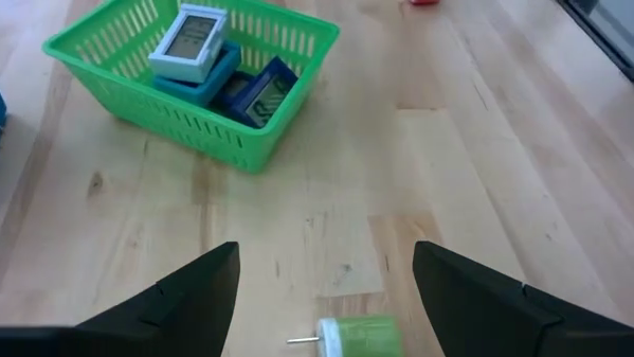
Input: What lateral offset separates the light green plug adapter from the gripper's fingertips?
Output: 0.7 inches to the right
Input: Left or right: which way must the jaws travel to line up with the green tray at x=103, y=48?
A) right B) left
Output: B
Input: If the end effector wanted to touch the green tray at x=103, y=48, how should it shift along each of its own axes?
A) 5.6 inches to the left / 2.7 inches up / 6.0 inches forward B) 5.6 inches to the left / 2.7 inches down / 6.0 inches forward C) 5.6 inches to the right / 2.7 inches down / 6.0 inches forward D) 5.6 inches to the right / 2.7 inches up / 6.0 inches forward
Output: A
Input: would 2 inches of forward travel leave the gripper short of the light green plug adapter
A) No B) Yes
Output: A
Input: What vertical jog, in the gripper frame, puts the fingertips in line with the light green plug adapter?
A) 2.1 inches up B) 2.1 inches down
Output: B
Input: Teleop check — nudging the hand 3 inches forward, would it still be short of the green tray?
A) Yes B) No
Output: A
